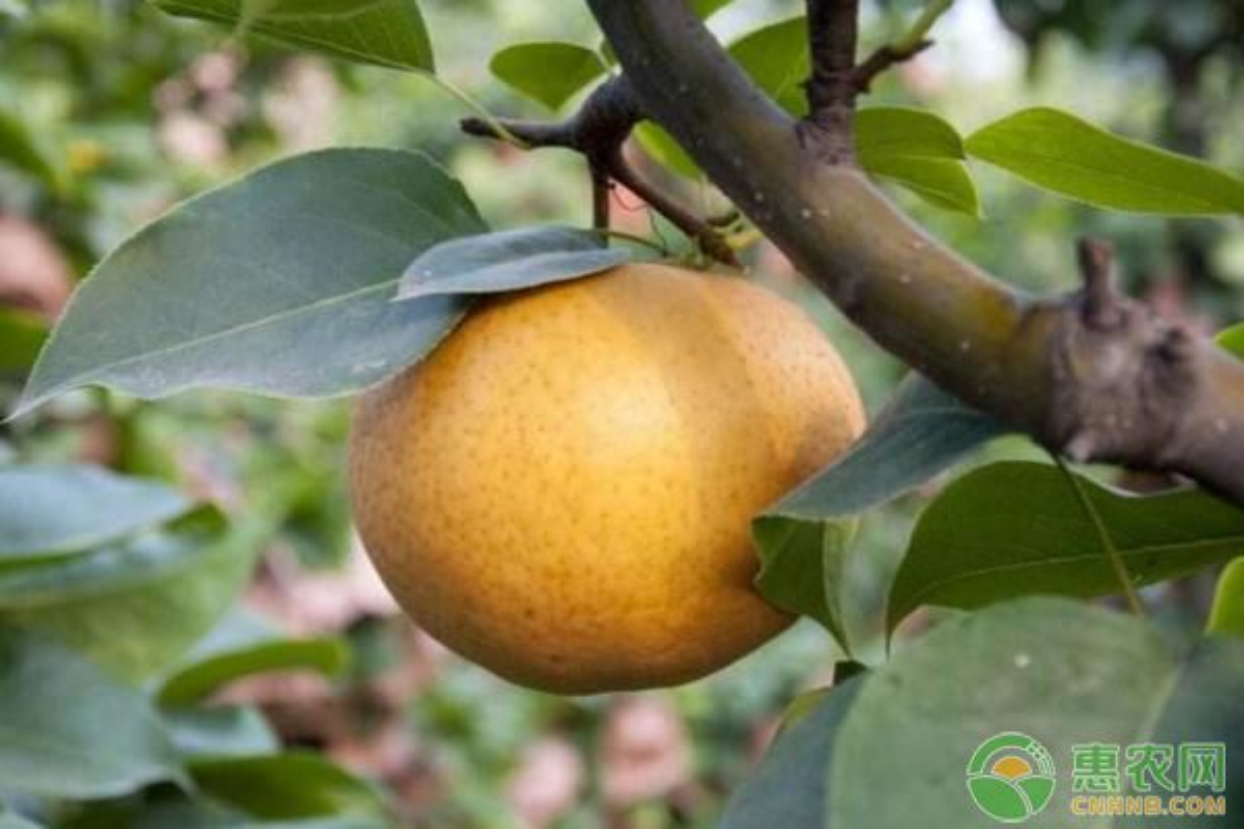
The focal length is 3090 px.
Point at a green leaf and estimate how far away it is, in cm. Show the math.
Pixel: (266, 287)
Edge pixels: (17, 407), (477, 216)
Apparent size = √((477 − 17)² + (407 − 216)²) = 498 px
Actual size ≈ 9.1 cm
Distance from the camera = focal length × actual size ÷ apparent size = 3090 × 9.1 ÷ 498 = 56.5 cm
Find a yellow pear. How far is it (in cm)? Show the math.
Pixel: (600, 473)
Edge pixels: (384, 577), (836, 357)
Apparent size = √((836 − 384)² + (577 − 357)²) = 503 px
Actual size ≈ 9.0 cm
Distance from the camera = focal length × actual size ÷ apparent size = 3090 × 9.0 ÷ 503 = 55.3 cm
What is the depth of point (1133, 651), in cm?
48.6
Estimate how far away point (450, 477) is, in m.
0.55
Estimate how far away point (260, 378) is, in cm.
54.8
